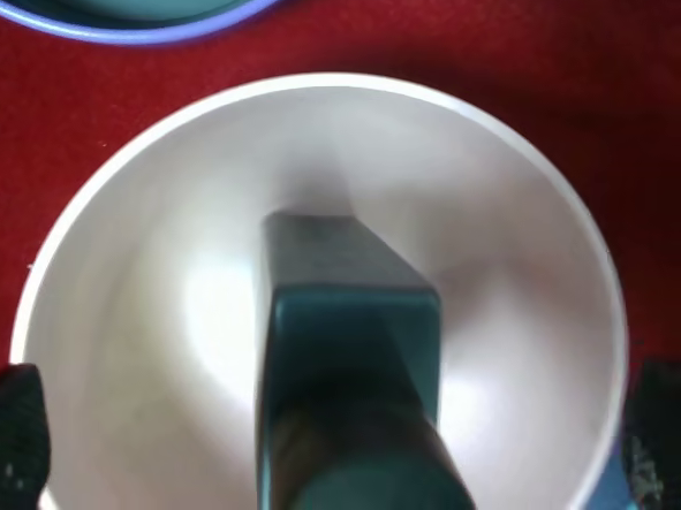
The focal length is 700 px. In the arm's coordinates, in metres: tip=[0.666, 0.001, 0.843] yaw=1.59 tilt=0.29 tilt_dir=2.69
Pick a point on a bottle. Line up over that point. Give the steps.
Bottle: pixel (347, 350)
Where the gripper would land: (337, 407)
Offset right in the picture ~ 0.004 m
Offset up in the picture ~ 0.007 m
Picture right, in the arm's axes = (cos(yaw), sin(yaw)) = (cos(1.59), sin(1.59)) = (-0.019, 1.000)
Picture up, in the arm's axes = (-sin(yaw), cos(yaw)) = (-1.000, -0.019)
Move = offset right * picture right + offset up * picture up = 0.004 * (-0.019, 1.000) + 0.007 * (-1.000, -0.019) = (-0.007, 0.004) m
Goal = tip + move = (0.666, 0.001) + (-0.007, 0.004) = (0.659, 0.005) m
Length of the move = sqrt((-0.007)**2 + 0.004**2) = 0.008 m
Lined up already (within 0.02 m)? 0.008 < 0.02, so yes
